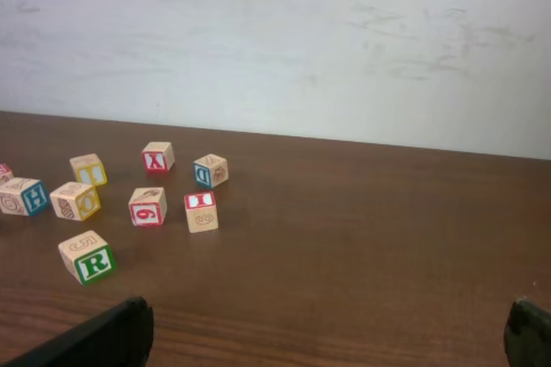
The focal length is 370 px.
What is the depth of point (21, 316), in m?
0.29
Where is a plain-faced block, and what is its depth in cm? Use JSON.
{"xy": [74, 197], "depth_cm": 38.5}
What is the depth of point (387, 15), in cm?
54.4
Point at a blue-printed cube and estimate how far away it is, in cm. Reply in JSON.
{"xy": [210, 166], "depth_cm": 46.4}
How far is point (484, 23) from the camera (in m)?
0.54
